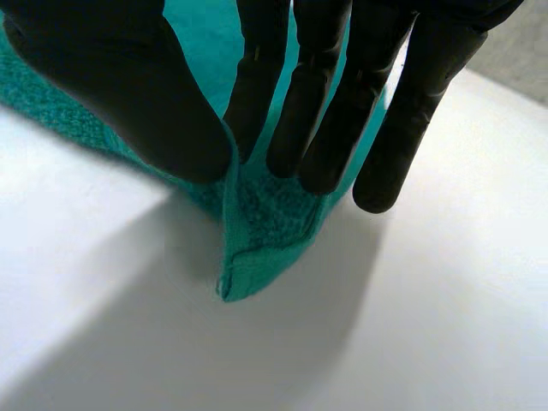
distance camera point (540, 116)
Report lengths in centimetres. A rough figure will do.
49
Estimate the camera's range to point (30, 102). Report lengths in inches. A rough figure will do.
9
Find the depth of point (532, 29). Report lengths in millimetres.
516
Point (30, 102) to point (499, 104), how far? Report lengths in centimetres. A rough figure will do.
55
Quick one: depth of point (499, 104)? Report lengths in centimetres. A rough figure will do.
47
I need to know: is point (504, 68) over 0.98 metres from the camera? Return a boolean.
false
